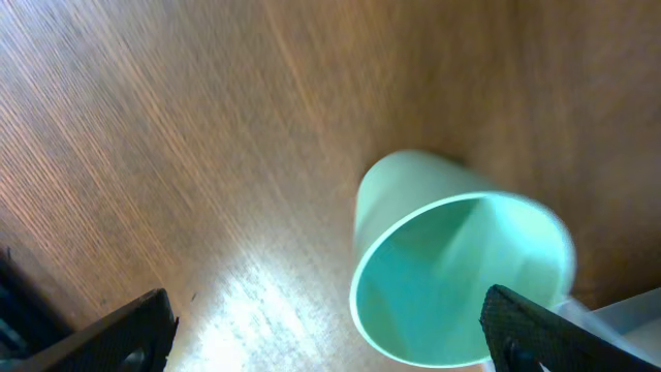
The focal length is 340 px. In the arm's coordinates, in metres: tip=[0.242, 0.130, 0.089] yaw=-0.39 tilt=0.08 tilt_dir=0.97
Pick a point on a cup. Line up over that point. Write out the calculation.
Cup: at (455, 237)
Going straight down, the gripper lands at: (327, 179)
Error right in the picture ≈ 0.068 m
Error up in the picture ≈ -0.024 m
Picture right, in the arm's axes = (cos(yaw), sin(yaw)) = (cos(-0.39), sin(-0.39)) = (0.925, -0.380)
Picture up, in the arm's axes = (-sin(yaw), cos(yaw)) = (0.380, 0.925)
Move = error right × picture right + error up × picture up = 0.068 × (0.925, -0.380) + (-0.024) × (0.380, 0.925) = (0.054, -0.048) m
Goal = tip + move = (0.242, 0.130) + (0.054, -0.048) = (0.296, 0.082) m
Length of the move = √(0.054² + (-0.048)²) = 0.072 m
Lined up before the move (within 0.02 m)? 0.072 ≥ 0.02, so no
